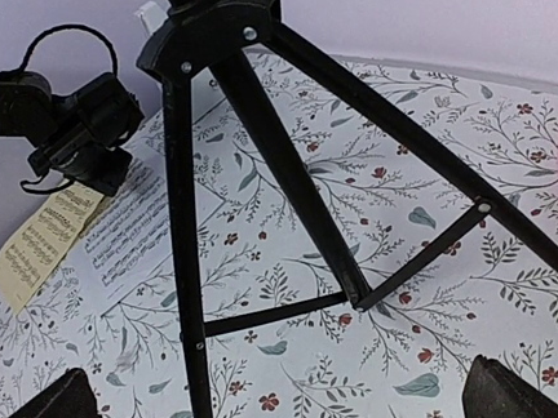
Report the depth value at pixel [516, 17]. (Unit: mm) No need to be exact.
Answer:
414 mm
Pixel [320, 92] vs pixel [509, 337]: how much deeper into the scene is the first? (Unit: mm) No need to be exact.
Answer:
317 mm
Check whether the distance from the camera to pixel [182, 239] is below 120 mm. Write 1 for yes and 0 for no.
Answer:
0
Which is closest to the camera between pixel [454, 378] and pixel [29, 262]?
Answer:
pixel [454, 378]
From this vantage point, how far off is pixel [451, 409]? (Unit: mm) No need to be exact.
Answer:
275 mm
